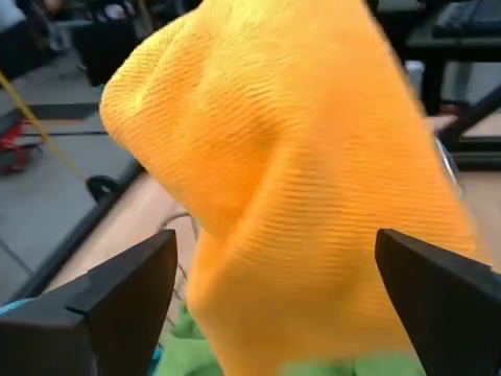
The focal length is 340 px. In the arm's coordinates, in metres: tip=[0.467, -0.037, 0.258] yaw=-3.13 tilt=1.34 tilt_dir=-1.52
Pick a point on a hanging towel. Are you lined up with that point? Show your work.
Hanging towel: pixel (294, 179)
Where the gripper would land if lowered straight down: (284, 302)
Error right in the image ~ 0.009 m
Error up in the image ~ 0.020 m
Image right, in the arm's axes = (cos(yaw), sin(yaw)) = (cos(-3.13), sin(-3.13)) = (-1.000, -0.012)
Image up, in the arm's axes = (-sin(yaw), cos(yaw)) = (0.012, -1.000)
Move = error right * image right + error up * image up = 0.009 * (-1.000, -0.012) + 0.020 * (0.012, -1.000) = (-0.009, -0.020) m
Goal = tip + move = (0.467, -0.037) + (-0.009, -0.020) = (0.458, -0.057) m
Distance to move = sqrt((-0.009)**2 + (-0.020)**2) = 0.022 m
Lined up (within 0.02 m)? 0.022 >= 0.02, so no
